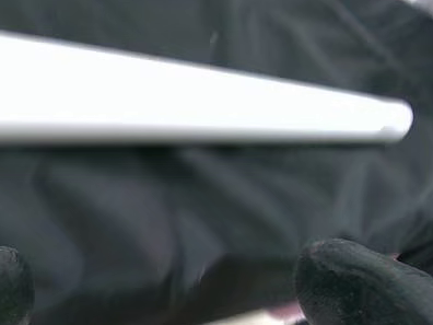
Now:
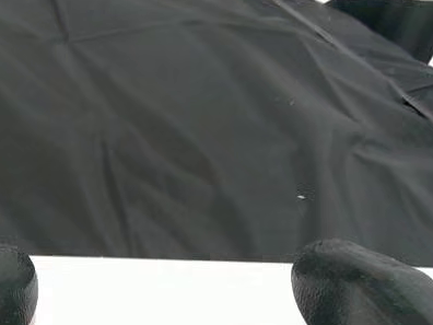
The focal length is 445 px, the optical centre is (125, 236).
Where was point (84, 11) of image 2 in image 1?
out of view
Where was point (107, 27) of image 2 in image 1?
out of view
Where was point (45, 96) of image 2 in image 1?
out of view
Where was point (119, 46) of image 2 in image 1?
out of view
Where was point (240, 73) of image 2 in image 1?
out of view
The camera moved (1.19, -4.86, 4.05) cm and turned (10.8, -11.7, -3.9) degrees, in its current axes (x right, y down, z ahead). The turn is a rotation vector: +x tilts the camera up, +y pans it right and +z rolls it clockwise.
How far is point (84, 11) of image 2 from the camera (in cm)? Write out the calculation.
In image 1: out of view, so can't triangulate
Estimated depth ≈ 34.3 cm
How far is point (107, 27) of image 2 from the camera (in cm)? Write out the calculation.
In image 1: out of view, so can't triangulate
Estimated depth ≈ 33.1 cm
